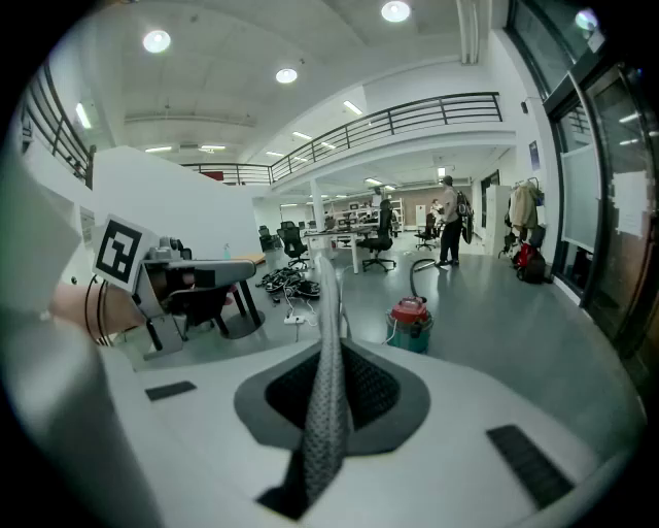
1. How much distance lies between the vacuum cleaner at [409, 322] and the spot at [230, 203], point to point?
4.63 m
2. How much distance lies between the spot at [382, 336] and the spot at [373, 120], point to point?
4.83 m
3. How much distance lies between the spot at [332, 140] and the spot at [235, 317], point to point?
5.29 m
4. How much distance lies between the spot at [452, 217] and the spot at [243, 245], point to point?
4.78 m
